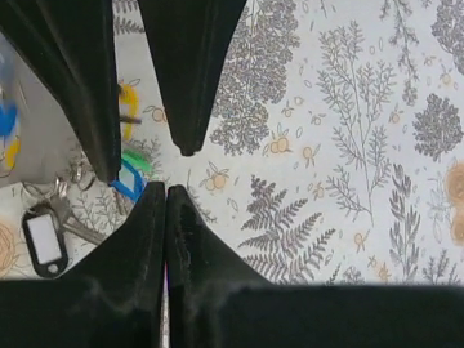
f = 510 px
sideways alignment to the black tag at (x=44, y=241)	3.0 inches to the left
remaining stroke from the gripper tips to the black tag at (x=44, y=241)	2.6 inches
